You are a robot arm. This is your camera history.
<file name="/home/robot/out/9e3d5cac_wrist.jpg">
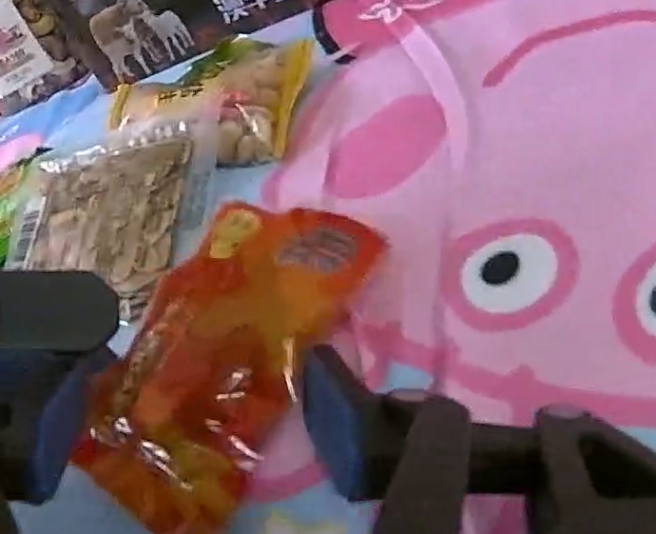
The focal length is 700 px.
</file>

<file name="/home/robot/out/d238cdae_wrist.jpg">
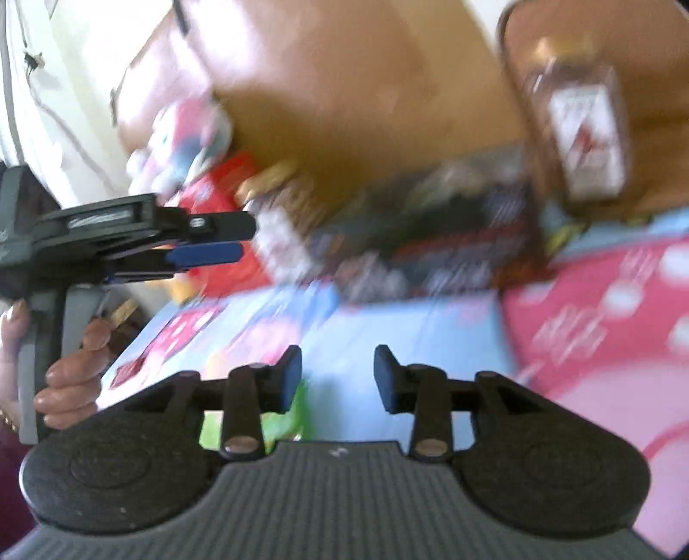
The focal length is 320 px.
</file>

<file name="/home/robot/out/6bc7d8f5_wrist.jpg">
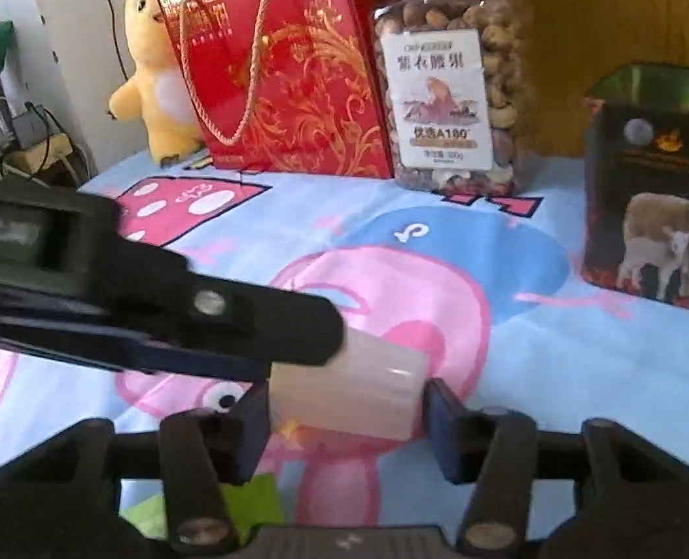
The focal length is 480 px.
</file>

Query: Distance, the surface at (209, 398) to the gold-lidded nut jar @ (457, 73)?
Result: 208 millimetres
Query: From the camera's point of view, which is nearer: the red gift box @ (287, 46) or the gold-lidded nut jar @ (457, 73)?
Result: The gold-lidded nut jar
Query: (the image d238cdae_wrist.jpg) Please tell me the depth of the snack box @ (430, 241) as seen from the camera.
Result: 223 millimetres
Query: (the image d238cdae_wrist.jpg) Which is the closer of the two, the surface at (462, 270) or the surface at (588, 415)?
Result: The surface at (588, 415)
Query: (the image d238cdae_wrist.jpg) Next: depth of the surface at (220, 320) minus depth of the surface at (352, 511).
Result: 389 millimetres
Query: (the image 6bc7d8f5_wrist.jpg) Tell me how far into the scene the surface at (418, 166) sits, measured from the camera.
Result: 296 millimetres
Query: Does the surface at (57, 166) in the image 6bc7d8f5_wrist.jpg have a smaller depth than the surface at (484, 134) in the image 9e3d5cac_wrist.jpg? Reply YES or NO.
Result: NO
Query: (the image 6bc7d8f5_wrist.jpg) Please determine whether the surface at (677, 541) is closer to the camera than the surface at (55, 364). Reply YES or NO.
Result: YES
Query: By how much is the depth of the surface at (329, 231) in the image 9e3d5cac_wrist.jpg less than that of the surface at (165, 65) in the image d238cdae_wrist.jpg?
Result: 265 millimetres
